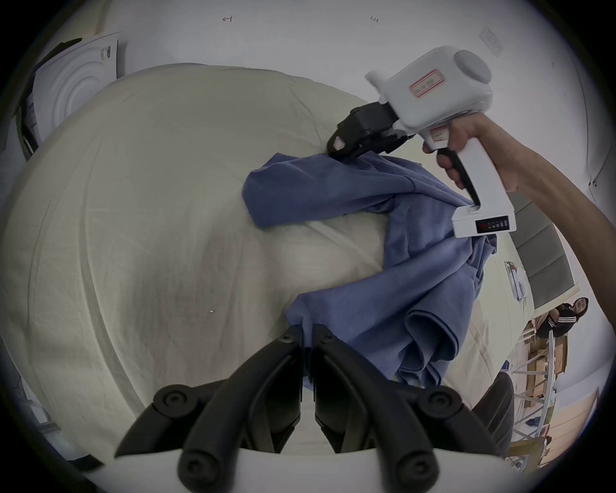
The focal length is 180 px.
pixel (234, 112) or pixel (157, 159) in front:
Pixel (157, 159).
distance camera to pixel (307, 122):
10 in.
farther from viewpoint pixel (326, 95) vs pixel (320, 128):
Pixel (326, 95).
pixel (307, 122) → pixel (157, 159) length:
9 in.
